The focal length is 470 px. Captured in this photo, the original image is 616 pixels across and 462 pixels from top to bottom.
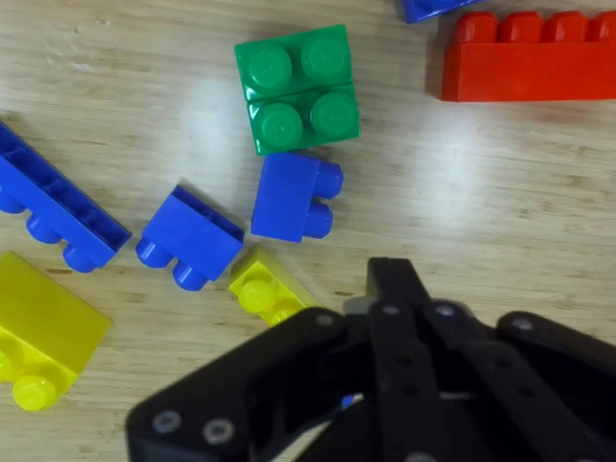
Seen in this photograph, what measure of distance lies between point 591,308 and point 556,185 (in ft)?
0.421

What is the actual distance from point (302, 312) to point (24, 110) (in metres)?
0.302

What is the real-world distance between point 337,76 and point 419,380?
0.643ft

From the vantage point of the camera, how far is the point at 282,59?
0.788ft

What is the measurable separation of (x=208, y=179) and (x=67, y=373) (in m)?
0.163

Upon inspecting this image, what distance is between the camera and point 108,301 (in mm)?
378

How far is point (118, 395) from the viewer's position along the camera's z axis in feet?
1.332

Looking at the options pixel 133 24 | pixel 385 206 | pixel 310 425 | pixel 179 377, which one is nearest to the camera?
pixel 310 425

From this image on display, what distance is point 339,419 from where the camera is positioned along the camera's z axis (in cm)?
9.1

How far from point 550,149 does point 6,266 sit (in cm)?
42.0

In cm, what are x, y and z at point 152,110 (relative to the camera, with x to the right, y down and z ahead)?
(-11.1, -8.6, 33.7)

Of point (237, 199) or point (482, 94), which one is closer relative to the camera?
point (482, 94)

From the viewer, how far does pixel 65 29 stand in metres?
0.316

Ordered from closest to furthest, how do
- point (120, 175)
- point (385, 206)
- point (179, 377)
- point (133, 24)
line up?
point (133, 24) → point (120, 175) → point (385, 206) → point (179, 377)

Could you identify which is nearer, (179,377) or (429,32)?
(429,32)

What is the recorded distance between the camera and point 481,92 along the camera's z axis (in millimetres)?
320

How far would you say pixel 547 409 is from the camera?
8.2 cm

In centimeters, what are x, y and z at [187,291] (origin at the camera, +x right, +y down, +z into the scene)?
(-9.7, 4.9, 38.2)

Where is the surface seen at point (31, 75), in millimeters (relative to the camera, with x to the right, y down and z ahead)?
(-188, -106, 323)

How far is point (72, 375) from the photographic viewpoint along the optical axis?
31.1 cm

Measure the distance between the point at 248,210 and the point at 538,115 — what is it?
0.236 metres

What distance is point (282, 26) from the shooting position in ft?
1.072

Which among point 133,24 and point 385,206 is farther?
point 385,206
